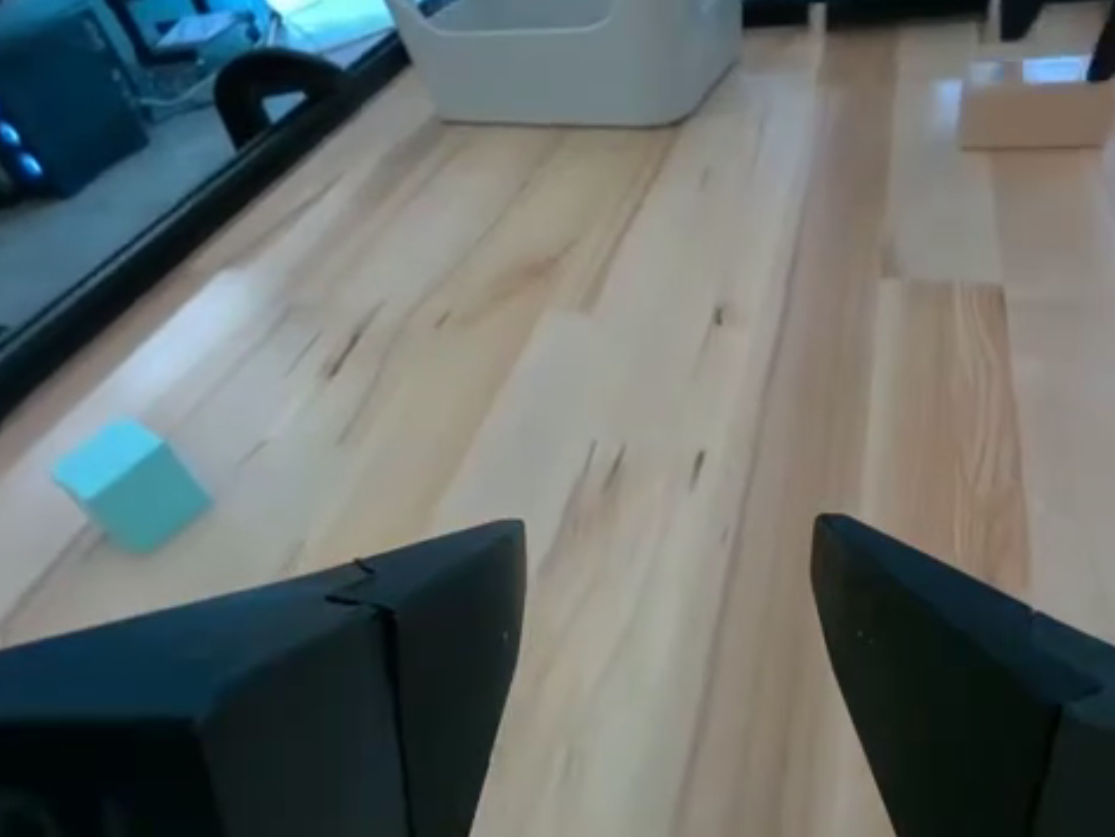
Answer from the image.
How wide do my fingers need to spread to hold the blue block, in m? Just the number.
0.042

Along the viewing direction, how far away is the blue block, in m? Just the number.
0.247

